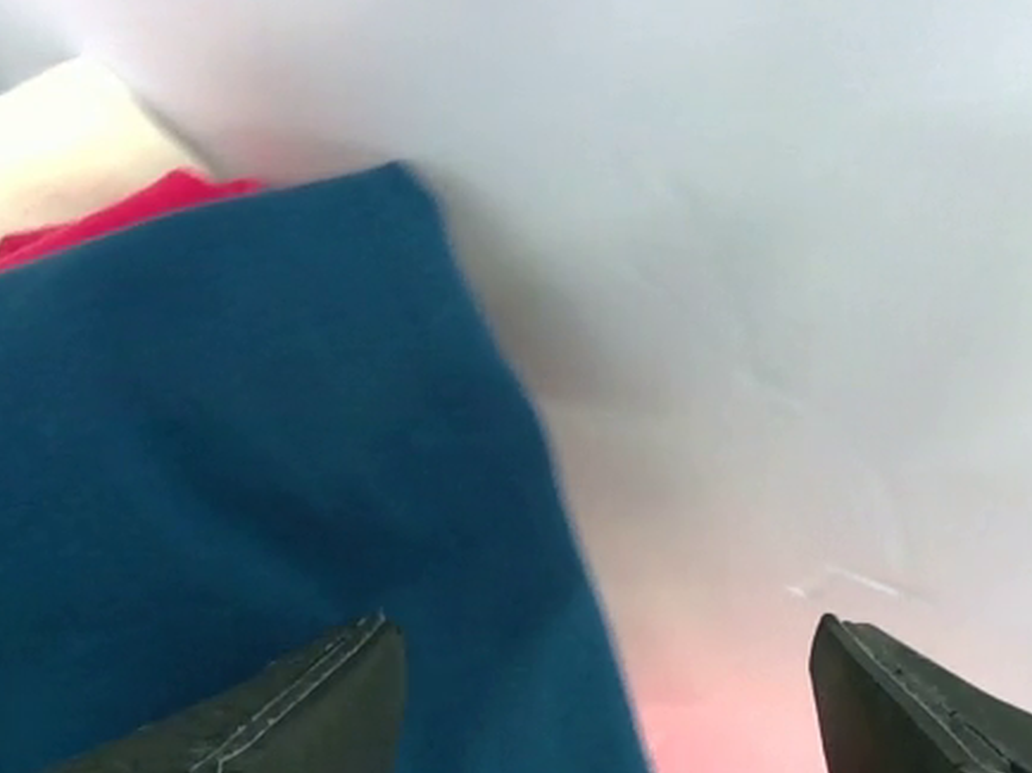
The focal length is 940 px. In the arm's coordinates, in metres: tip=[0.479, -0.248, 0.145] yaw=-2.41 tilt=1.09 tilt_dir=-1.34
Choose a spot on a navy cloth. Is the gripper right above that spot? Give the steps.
Navy cloth: pixel (155, 453)
Going straight down, the gripper lands at: (480, 613)
Error right in the image ≈ -0.052 m
Error up in the image ≈ 0.027 m
Image right, in the arm's axes = (cos(yaw), sin(yaw)) = (cos(-2.41), sin(-2.41)) = (-0.744, -0.668)
Image up, in the arm's axes = (-sin(yaw), cos(yaw)) = (0.668, -0.744)
Move = error right × image right + error up × image up = -0.052 × (-0.744, -0.668) + 0.027 × (0.668, -0.744) = (0.057, 0.015) m
Target = tip + move = (0.479, -0.248) + (0.057, 0.015) = (0.536, -0.233) m
Length of the move = √(0.057² + 0.015²) = 0.059 m
Lined up (within 0.02 m)? 0.059 ≥ 0.02, so no
